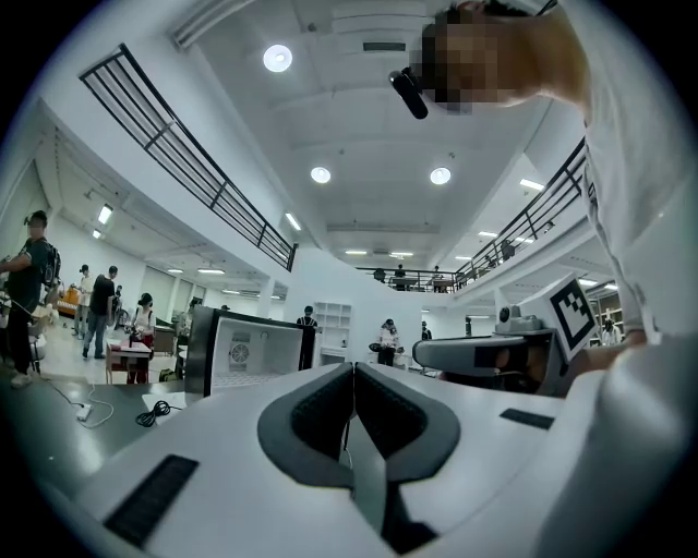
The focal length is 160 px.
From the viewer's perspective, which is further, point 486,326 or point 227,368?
point 486,326

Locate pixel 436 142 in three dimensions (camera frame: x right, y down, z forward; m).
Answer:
(1.990, -3.262, 2.916)

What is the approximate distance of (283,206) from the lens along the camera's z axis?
4583 mm

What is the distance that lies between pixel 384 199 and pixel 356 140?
6.695 ft

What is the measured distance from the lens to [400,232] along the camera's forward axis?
5.949 meters

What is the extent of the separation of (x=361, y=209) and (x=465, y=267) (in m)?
4.221

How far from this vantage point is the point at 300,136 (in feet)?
10.356

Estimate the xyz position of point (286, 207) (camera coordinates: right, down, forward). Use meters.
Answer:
(-2.052, -2.315, 4.720)

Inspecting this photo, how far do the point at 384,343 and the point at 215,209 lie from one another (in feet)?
14.636

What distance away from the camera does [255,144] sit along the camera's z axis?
9.012 ft

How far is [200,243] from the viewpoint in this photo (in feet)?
8.428

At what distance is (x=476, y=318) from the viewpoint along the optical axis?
525.3cm

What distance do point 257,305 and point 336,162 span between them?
13.875 ft

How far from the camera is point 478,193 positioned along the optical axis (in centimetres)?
377.4

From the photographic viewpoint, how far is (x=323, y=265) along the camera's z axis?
489.1 centimetres

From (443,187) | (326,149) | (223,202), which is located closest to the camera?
(223,202)

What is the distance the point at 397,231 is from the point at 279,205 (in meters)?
4.132

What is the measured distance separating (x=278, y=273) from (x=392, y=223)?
13.916 feet

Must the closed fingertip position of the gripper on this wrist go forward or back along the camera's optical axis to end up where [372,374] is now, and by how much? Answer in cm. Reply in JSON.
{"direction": "back", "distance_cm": 2.0}

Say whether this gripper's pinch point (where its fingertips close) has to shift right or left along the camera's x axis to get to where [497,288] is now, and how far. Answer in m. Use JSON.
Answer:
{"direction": "right", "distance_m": 3.418}

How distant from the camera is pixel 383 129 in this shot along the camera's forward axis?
113.92 inches

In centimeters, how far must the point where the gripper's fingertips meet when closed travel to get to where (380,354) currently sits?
380.9

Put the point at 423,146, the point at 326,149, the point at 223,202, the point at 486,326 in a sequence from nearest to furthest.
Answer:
the point at 223,202 < the point at 423,146 < the point at 326,149 < the point at 486,326

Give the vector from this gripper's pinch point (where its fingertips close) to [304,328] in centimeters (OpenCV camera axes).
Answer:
(-22.9, 17.1, 63.4)

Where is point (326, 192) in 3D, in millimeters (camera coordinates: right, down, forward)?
(-788, -2804, 4785)

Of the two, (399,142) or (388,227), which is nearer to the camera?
(399,142)

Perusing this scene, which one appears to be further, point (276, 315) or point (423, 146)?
point (276, 315)
